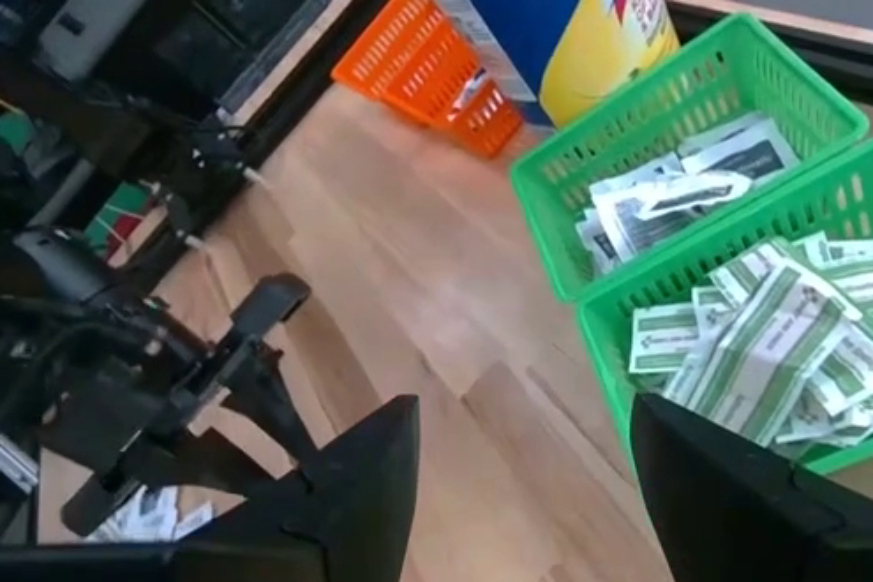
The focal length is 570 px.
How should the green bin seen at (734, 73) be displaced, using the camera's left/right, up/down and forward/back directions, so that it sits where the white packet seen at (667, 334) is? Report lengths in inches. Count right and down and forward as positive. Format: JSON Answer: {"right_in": -2.2, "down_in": 5.7, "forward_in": -2.2}
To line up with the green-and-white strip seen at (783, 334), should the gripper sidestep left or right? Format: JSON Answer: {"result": "right"}
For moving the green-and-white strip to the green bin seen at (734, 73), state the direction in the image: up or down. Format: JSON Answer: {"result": "up"}
